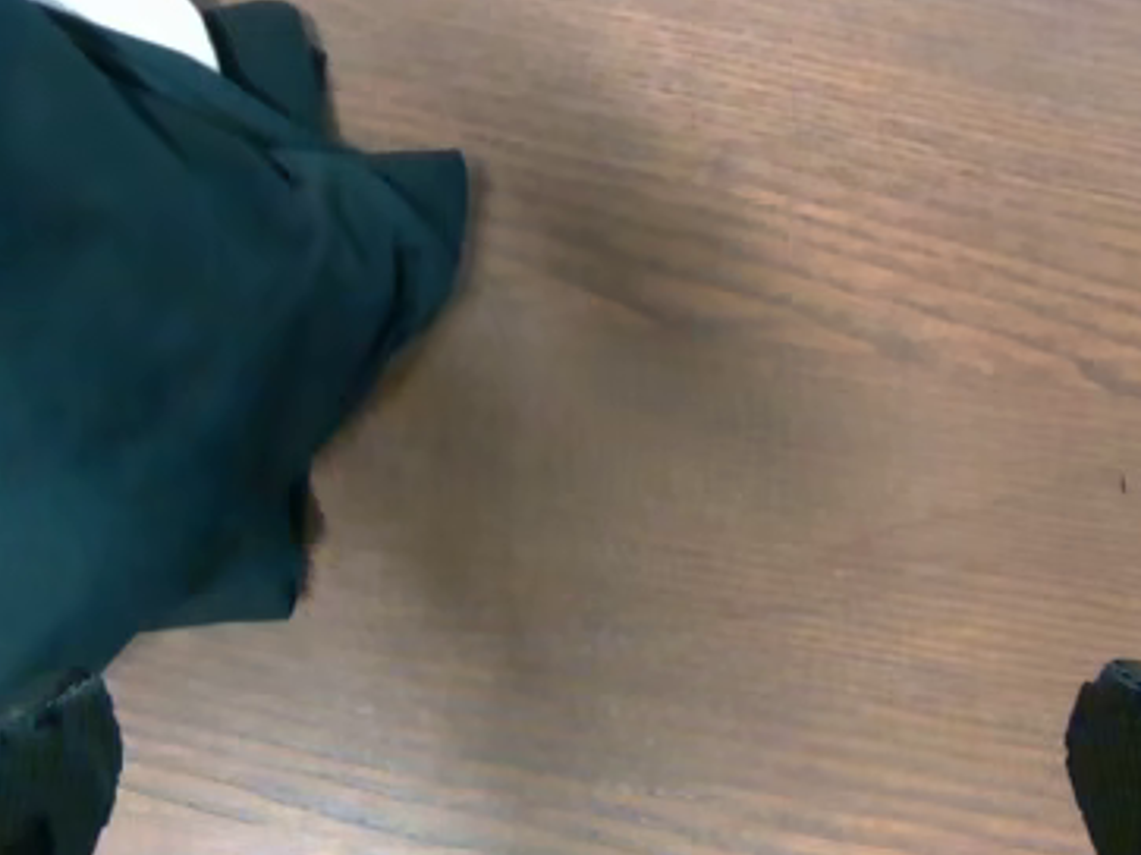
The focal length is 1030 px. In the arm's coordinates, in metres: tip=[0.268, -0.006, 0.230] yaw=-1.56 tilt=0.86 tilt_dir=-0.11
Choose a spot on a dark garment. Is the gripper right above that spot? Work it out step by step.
Dark garment: at (14, 287)
Going straight down, the gripper lands at: (486, 762)
Gap right in the image ≈ -0.127 m
Gap up in the image ≈ 0.108 m
Image right, in the arm's axes = (cos(yaw), sin(yaw)) = (cos(-1.56), sin(-1.56)) = (0.011, -1.000)
Image up, in the arm's axes = (-sin(yaw), cos(yaw)) = (1.000, 0.011)
Move = gap right · image right + gap up · image up = -0.127 · (0.011, -1.000) + 0.108 · (1.000, 0.011) = (0.107, 0.128) m
New position = tip + move = (0.268, -0.006) + (0.107, 0.128) = (0.375, 0.122) m
Distance to move = √(0.107² + 0.128²) = 0.167 m
Lined up (within 0.02 m)? 0.167 ≥ 0.02, so no
